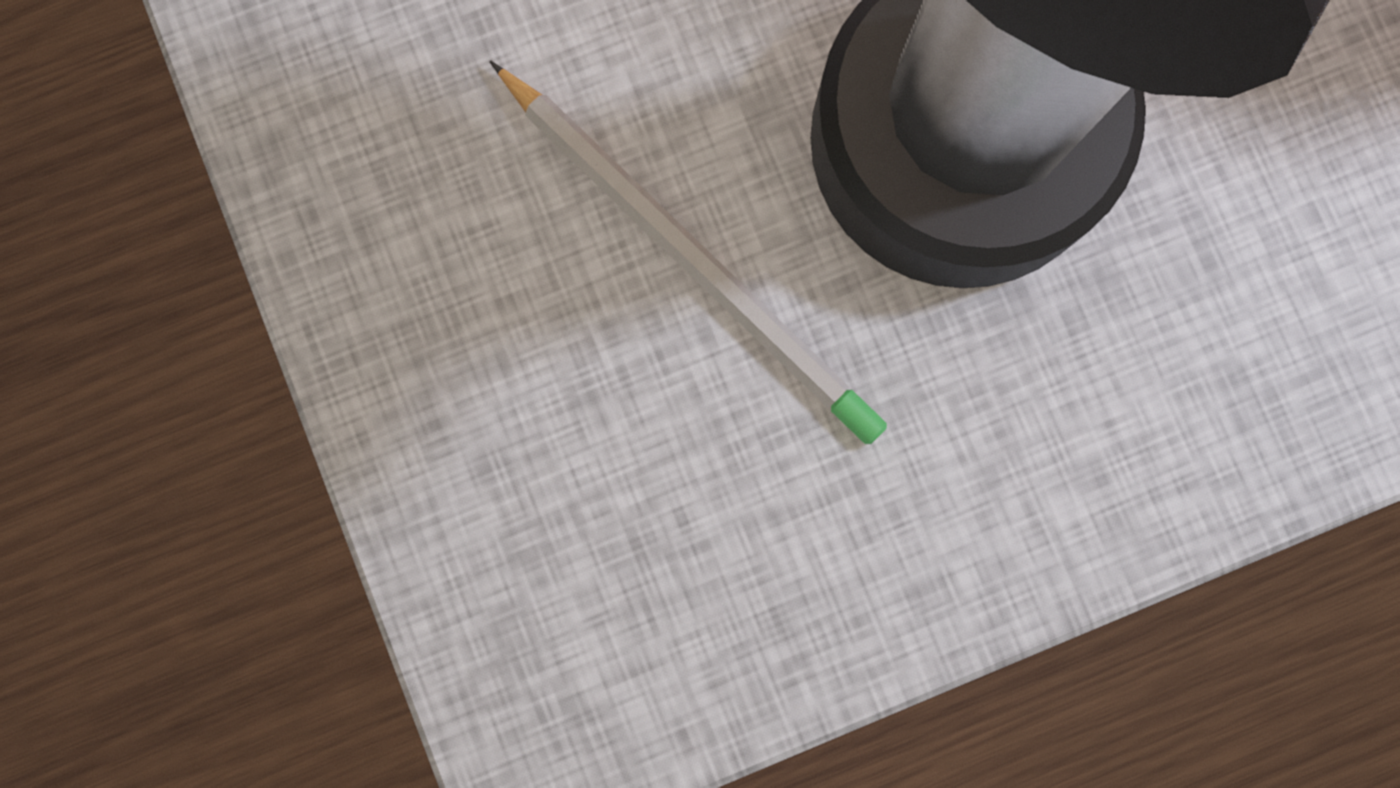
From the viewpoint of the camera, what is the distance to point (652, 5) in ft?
1.20

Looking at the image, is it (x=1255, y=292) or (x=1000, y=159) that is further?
(x=1255, y=292)

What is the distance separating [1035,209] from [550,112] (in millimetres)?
129

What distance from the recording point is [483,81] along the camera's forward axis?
1.190ft

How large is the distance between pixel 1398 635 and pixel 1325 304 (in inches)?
32.92

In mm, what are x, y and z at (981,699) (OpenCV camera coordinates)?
(225, 244, 1055)

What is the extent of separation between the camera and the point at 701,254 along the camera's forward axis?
35.0 centimetres

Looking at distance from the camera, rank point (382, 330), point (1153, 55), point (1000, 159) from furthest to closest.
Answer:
point (382, 330) → point (1000, 159) → point (1153, 55)

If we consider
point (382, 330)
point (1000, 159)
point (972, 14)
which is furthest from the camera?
point (382, 330)

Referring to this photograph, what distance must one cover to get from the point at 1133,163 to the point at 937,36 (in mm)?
86

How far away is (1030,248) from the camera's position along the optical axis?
1.060ft

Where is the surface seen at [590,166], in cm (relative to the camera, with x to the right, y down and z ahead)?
(-2.9, -6.1, 35.2)

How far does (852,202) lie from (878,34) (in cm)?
4.2

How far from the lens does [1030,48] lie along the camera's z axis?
23.6cm

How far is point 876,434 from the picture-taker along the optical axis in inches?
13.53

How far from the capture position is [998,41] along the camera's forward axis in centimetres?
24.0

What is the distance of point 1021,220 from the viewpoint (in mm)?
323

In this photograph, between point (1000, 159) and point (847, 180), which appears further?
point (847, 180)

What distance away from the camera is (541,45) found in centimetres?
36.4

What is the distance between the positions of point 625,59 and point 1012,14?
0.17 m

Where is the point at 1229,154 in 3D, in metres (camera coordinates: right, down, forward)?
(0.144, -0.065, 0.360)

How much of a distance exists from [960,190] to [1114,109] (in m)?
0.04

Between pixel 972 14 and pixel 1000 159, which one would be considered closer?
pixel 972 14
